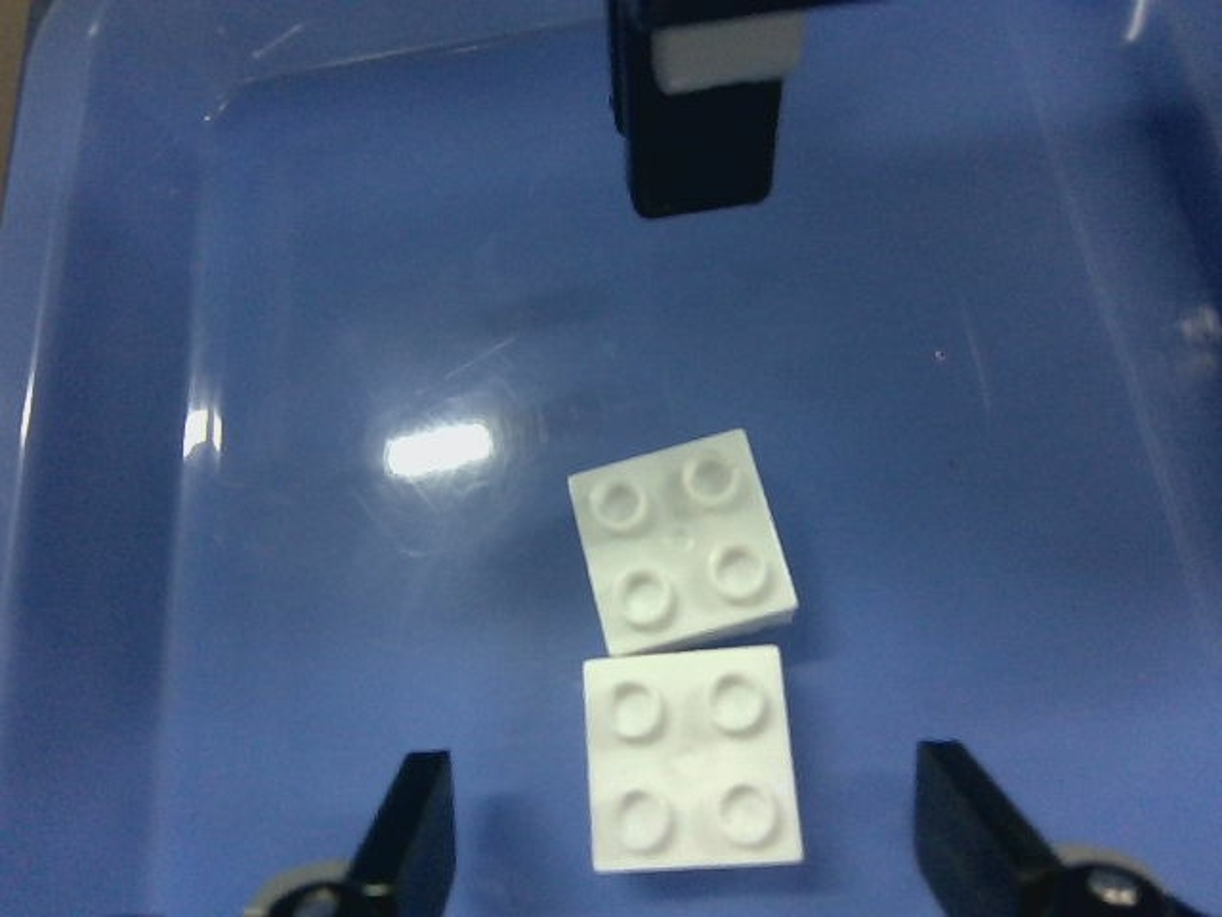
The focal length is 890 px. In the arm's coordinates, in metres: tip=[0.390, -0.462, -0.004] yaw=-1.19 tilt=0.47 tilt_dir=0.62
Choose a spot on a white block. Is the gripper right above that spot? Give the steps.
White block: at (694, 791)
Where the gripper would land: (680, 778)
Error right in the picture ≈ 0.004 m
Error up in the picture ≈ -0.001 m
Picture right, in the arm's axes = (cos(yaw), sin(yaw)) = (cos(-1.19), sin(-1.19)) = (0.372, -0.928)
Picture up, in the arm's axes = (-sin(yaw), cos(yaw)) = (0.928, 0.372)
Move = error right × picture right + error up × picture up = 0.004 × (0.372, -0.928) + (-0.001) × (0.928, 0.372) = (0.001, -0.004) m
New position = tip + move = (0.390, -0.462) + (0.001, -0.004) = (0.391, -0.466) m
Distance to move = √(0.001² + (-0.004)²) = 0.004 m
Lined up (within 0.02 m)? 0.004 < 0.02, so yes
